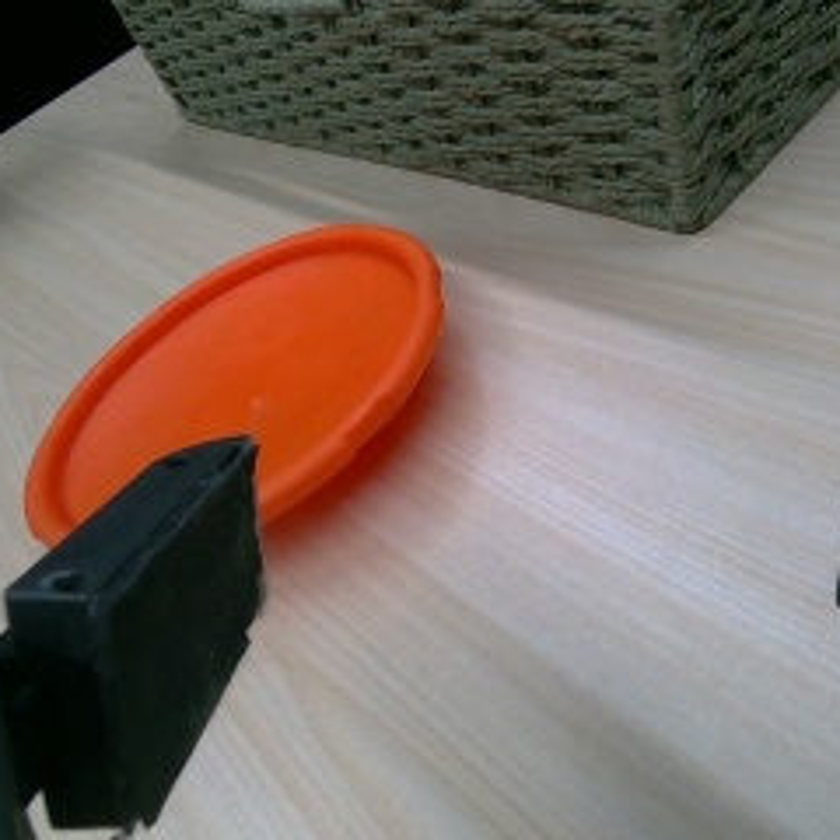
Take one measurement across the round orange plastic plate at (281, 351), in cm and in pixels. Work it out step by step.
Actual span ~ 14.3 cm
Opposite edges: (45, 542), (429, 254)
Span in the image = sqrt((429 - 45)**2 + (542 - 254)**2) = 480 px
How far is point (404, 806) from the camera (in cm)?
15.5
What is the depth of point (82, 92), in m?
0.618
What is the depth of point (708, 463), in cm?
18.4
